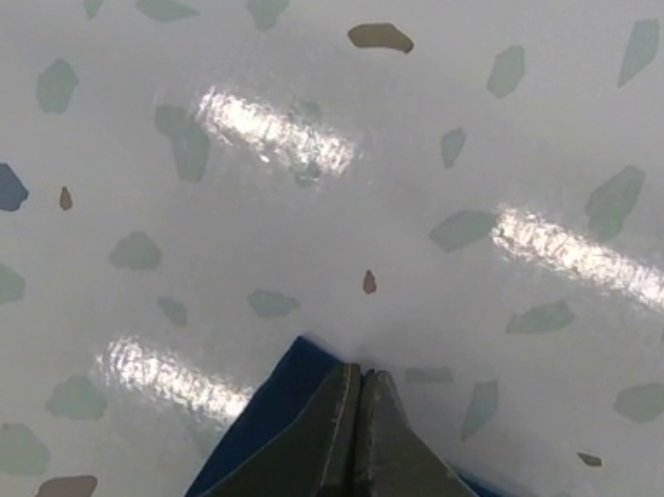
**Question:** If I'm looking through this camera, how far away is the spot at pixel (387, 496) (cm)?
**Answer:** Around 7.8cm

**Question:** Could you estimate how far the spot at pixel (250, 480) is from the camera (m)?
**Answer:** Around 0.085m

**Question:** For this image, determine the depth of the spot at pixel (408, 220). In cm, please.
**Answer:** Around 15.0cm

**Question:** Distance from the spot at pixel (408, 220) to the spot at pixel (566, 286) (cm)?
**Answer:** Around 3.8cm

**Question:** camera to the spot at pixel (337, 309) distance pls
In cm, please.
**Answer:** Around 15.4cm

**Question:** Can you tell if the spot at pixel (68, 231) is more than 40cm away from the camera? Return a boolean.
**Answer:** False

